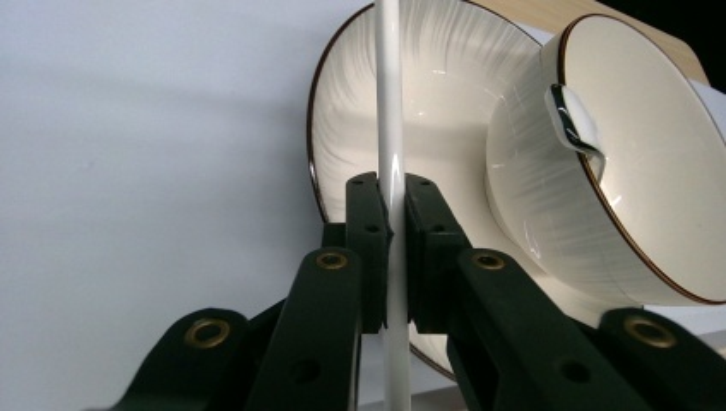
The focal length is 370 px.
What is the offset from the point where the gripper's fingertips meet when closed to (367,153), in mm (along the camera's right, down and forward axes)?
(-8, -30, 45)

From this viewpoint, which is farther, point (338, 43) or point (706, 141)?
point (706, 141)

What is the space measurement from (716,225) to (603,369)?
0.518 feet

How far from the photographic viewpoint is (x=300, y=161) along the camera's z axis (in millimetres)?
152

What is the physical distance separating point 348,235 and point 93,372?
8.6 centimetres

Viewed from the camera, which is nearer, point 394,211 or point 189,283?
point 394,211

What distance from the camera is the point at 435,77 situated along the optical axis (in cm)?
19.0

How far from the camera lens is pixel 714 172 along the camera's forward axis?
162 millimetres

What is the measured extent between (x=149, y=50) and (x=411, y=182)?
115mm

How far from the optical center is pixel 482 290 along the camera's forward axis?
0.06m

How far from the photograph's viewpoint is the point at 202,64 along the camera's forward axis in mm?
148

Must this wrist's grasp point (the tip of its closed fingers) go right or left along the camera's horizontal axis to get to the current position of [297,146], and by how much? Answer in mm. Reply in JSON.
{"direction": "left", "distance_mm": 37}

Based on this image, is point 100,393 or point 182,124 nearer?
point 100,393

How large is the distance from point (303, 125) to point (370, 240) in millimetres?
95

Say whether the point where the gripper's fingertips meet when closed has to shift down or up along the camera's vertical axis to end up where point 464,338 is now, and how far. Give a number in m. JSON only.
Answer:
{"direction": "down", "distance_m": 0.019}

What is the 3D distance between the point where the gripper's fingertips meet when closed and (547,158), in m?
0.05

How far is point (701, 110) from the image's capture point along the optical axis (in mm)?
166

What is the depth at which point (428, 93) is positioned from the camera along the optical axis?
0.19m

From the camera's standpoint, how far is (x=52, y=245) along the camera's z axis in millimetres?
106

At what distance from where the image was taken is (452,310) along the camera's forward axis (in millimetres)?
78

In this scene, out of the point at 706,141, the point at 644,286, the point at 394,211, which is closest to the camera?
the point at 394,211

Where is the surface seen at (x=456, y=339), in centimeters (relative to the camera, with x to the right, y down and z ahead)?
(1.9, 2.8, 7.7)

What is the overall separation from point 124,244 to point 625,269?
0.16 meters

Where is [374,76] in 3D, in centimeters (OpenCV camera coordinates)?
(0.5, -5.9, 16.9)

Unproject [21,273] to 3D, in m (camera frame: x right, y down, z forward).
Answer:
(-0.094, 0.019, 0.101)

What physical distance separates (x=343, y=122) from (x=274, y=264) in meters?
0.06

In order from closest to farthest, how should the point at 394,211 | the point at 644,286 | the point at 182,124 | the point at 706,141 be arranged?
1. the point at 394,211
2. the point at 644,286
3. the point at 182,124
4. the point at 706,141
